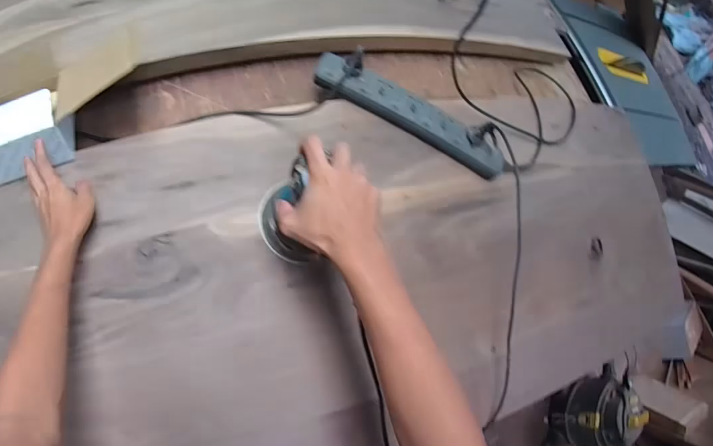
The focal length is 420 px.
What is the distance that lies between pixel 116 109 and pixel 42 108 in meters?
0.18

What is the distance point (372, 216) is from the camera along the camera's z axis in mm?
424

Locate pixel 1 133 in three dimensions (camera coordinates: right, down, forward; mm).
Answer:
(-453, -148, 395)

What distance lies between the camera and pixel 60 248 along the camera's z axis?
38.5 centimetres

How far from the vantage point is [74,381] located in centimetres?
40.8

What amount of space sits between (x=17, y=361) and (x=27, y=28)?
0.60 meters

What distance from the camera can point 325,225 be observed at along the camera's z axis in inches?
16.07

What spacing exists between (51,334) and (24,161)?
0.29m

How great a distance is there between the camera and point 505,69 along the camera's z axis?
0.88 meters

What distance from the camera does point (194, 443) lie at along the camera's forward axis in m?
0.42

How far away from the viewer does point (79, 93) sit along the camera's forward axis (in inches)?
17.43

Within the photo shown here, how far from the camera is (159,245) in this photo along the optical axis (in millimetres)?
504

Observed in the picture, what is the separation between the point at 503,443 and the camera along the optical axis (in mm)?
1451

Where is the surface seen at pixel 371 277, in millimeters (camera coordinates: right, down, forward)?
(14, 49, 382)

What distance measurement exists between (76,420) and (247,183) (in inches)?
15.92

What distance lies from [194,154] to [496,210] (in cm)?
49.2

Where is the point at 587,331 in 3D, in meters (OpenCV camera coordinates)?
(0.489, 0.186, 0.733)
